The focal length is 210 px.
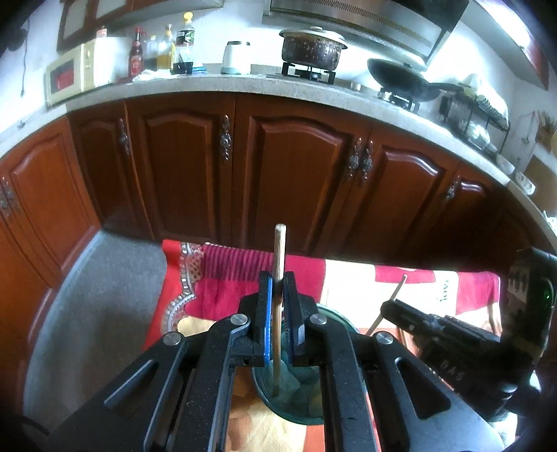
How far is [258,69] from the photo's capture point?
2.745 ft

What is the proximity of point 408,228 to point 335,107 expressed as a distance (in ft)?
1.884

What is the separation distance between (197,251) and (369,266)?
29.6 cm

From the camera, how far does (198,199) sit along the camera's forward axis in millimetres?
766

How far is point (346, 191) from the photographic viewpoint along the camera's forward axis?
2.273 feet

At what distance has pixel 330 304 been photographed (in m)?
0.326

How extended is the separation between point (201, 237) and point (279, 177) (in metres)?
0.445

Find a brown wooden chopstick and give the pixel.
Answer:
(279, 306)

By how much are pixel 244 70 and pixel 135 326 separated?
1067 mm

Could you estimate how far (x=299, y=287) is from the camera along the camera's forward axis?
0.330m

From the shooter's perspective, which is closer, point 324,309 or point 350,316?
point 324,309

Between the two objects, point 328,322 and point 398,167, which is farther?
point 398,167

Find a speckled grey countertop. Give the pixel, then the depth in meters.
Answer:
[244,87], 0.478 meters

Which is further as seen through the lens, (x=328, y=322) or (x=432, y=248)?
(x=432, y=248)

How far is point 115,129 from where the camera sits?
0.560m

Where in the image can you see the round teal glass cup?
(289, 400)

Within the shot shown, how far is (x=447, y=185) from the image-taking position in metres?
0.611

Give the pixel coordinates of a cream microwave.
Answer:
(75, 75)

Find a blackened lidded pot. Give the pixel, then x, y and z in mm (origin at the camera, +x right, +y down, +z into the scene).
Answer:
(312, 47), at (121, -593, 512)

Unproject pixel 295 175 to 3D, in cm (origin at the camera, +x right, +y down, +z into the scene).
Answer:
(6.5, -16.8, 67.4)

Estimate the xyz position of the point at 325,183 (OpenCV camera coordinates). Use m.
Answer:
(0.164, -0.145, 0.682)

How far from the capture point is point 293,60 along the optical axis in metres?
0.586
